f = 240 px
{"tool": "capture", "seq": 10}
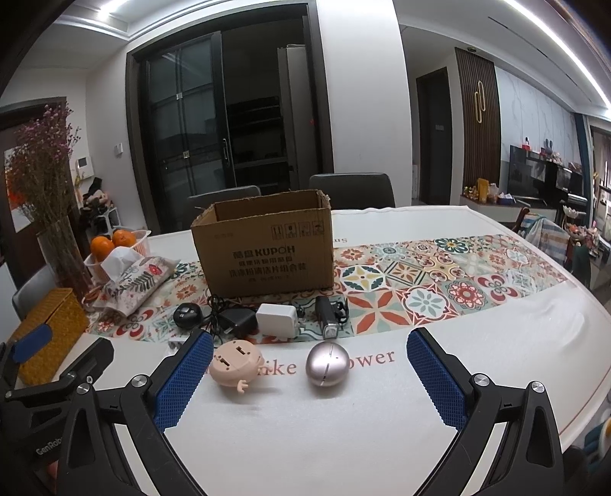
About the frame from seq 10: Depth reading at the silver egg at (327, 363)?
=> 24.9 centimeters
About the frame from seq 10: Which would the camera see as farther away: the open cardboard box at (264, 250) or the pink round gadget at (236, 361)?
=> the open cardboard box
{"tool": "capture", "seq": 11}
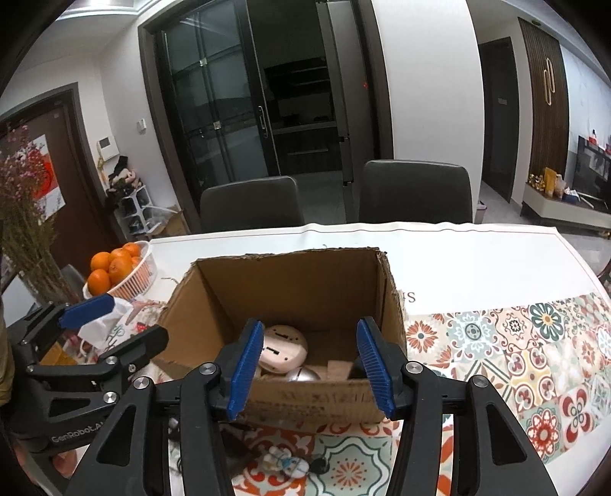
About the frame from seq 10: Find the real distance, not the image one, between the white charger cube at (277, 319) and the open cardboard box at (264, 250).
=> 11.8 centimeters
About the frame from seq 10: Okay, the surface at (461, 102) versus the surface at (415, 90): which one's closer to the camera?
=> the surface at (461, 102)
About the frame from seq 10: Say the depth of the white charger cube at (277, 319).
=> 31.2 centimeters
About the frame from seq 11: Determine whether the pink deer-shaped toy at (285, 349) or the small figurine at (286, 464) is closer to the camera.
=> the small figurine
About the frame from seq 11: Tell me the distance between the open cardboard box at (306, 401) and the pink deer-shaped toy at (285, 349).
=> 12.0 centimeters
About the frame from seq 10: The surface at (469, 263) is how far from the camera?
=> 44.7 centimeters
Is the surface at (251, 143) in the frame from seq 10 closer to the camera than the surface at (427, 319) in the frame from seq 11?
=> nope
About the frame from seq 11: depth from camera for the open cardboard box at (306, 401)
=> 16.9 centimeters
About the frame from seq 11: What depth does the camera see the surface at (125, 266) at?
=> 43.4 centimeters
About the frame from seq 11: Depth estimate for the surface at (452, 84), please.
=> 81.9 centimeters
